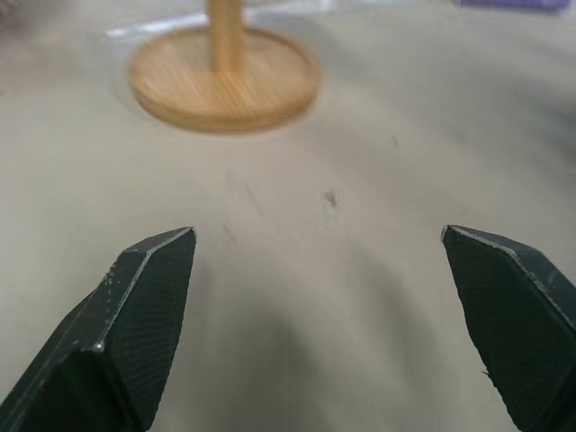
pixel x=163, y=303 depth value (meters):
0.077
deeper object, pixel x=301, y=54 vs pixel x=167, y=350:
pixel x=301, y=54
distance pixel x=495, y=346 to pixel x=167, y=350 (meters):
0.072
